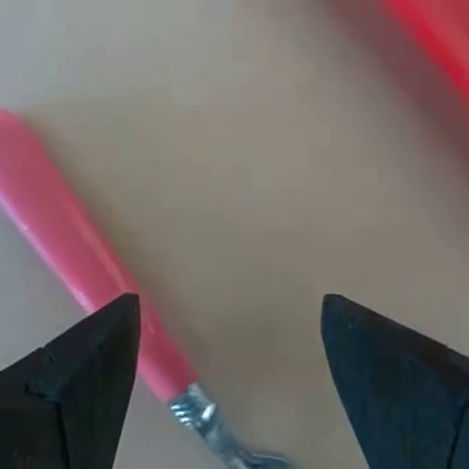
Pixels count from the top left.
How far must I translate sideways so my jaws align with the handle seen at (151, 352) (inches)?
0.9 in left
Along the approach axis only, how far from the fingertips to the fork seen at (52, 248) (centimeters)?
1.9 cm
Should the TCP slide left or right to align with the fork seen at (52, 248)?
Left
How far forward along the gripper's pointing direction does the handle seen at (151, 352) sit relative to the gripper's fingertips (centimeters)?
1.1 cm
